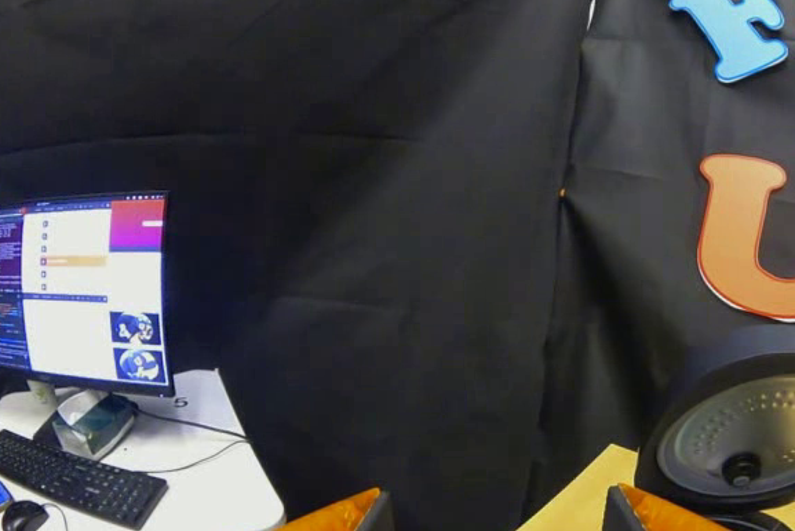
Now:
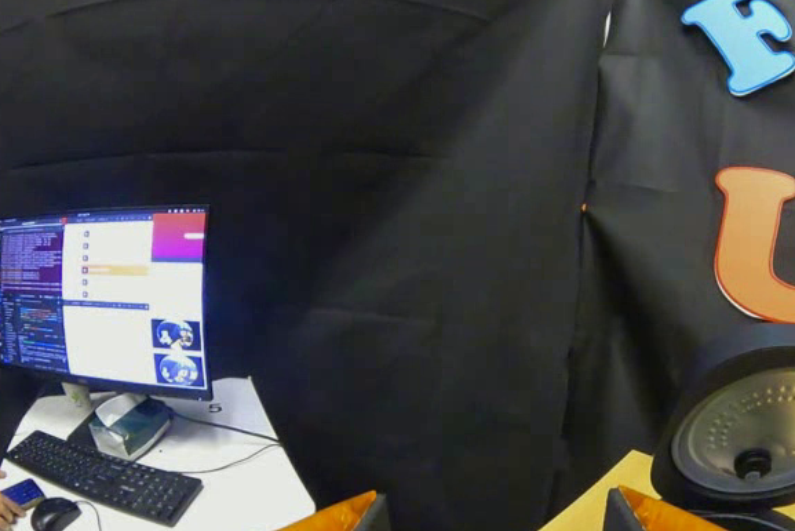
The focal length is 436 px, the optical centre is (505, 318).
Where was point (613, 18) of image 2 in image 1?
[598, 2]
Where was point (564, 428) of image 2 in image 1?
[540, 421]
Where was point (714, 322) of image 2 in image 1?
[696, 312]
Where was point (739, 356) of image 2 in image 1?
[737, 362]
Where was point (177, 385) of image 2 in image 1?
[137, 381]
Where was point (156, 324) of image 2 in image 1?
[115, 317]
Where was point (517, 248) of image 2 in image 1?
[492, 236]
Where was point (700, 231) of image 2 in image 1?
[683, 219]
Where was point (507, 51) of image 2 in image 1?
[487, 32]
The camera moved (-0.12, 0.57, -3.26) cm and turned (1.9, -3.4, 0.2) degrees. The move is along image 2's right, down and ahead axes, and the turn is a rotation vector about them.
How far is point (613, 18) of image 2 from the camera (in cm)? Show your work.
Same point in image 1: (598, 2)
Lens distortion: too large to triangulate
Depth ≈ 81.7 cm
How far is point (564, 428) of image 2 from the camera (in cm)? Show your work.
Same point in image 1: (540, 421)
Lens distortion: too large to triangulate
Depth ≈ 101.1 cm
